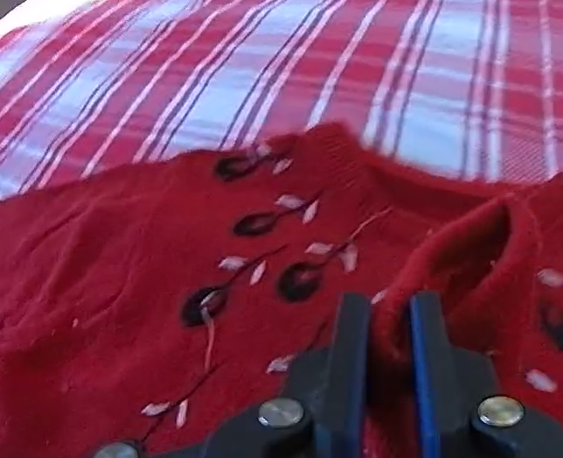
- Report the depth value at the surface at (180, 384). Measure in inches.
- Roughly 9.8 in from the viewpoint.
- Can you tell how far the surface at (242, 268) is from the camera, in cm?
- 28.4 cm from the camera.
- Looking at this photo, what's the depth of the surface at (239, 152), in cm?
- Roughly 34.4 cm from the viewpoint.
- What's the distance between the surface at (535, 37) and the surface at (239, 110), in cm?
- My estimate is 26.1 cm.
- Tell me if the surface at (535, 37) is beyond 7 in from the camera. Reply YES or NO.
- YES.
